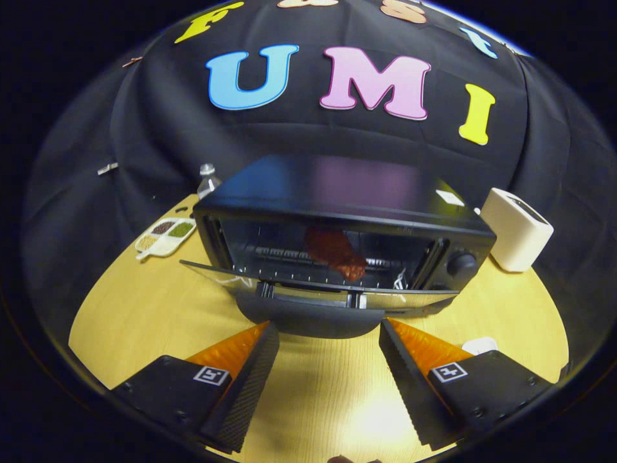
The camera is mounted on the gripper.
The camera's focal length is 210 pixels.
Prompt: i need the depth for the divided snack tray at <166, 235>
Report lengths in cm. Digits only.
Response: 44.5

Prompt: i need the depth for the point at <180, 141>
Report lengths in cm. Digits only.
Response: 60.3

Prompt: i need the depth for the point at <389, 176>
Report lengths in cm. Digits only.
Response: 27.7

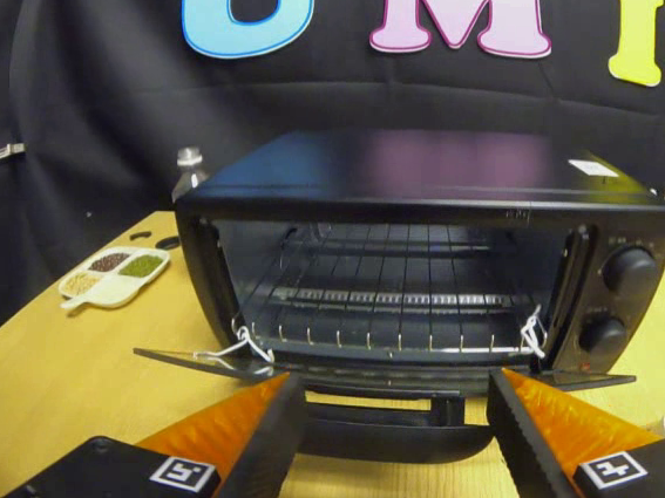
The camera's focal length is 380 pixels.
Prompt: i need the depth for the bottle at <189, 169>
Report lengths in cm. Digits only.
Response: 40.9

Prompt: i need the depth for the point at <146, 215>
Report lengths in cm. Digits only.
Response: 82.9

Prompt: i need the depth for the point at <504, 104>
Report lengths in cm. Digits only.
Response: 63.8

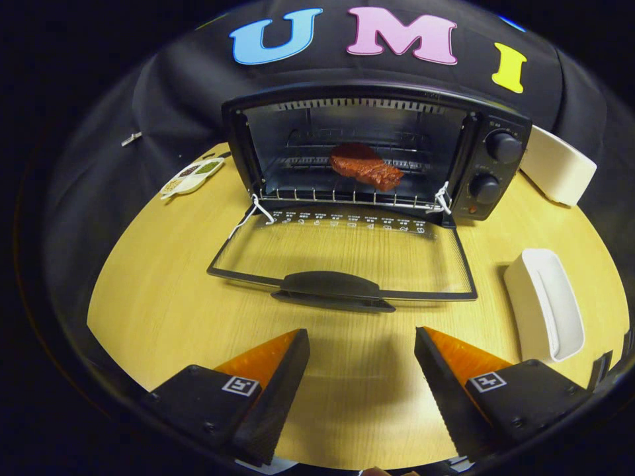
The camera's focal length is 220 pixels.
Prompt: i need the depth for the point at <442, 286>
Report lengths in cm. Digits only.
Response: 19.2

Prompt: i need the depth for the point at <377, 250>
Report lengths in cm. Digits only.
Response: 24.0

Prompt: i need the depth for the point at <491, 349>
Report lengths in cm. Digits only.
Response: 12.7

